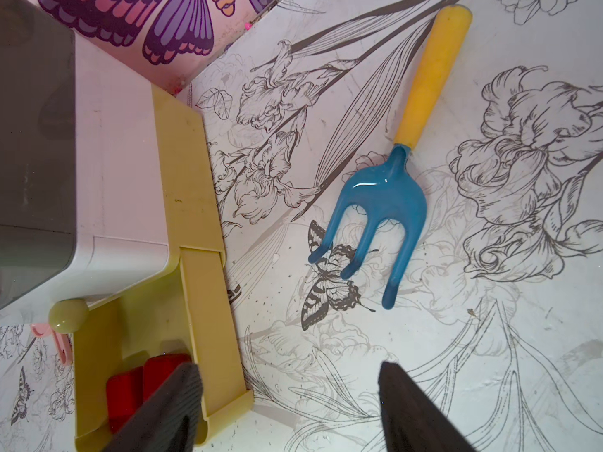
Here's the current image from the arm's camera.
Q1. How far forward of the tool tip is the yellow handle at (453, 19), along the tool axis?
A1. 184 mm

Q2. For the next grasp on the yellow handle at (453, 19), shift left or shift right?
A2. Right

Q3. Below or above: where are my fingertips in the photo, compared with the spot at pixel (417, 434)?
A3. Above

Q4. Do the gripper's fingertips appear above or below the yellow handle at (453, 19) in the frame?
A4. Below

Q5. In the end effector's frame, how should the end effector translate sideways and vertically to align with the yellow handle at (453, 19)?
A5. Right 120 mm, up 121 mm

